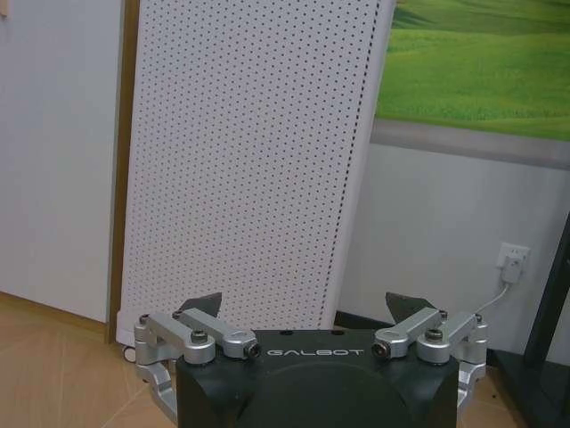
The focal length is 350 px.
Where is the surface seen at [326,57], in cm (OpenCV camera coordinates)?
(8.1, -32.2, 69.8)

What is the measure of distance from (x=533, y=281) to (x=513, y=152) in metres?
0.427

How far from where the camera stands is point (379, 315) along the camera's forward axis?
1298 millimetres

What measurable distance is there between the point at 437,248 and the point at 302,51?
0.828 meters

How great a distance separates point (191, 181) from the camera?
81.7 centimetres

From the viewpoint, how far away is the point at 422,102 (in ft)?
3.751

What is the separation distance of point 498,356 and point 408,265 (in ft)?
1.282

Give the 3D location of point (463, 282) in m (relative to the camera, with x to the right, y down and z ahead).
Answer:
(0.612, 0.219, 1.201)

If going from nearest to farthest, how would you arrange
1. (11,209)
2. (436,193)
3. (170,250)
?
1. (170,250)
2. (11,209)
3. (436,193)

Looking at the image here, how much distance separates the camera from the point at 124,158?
902mm

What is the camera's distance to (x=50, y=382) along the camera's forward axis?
0.835m

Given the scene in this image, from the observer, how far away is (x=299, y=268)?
0.782 m

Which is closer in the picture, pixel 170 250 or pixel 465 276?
pixel 170 250

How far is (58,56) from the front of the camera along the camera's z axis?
34.70 inches

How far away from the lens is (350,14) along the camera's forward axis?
67.5cm

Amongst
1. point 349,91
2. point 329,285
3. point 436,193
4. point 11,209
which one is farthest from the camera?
point 436,193

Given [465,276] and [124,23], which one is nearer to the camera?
[124,23]

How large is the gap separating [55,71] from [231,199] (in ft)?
1.903

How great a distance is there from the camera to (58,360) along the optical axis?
91.3 cm

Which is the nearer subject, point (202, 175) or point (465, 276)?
point (202, 175)

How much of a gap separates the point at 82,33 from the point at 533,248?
1.444 m

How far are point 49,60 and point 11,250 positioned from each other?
557 millimetres

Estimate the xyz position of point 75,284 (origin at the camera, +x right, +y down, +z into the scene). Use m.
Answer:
(-0.599, 0.188, 0.986)
